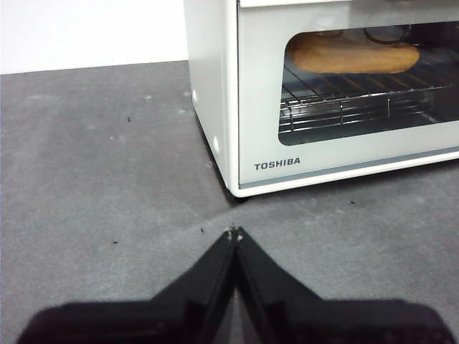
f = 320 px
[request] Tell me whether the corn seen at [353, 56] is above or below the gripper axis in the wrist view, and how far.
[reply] up: 6.5 cm
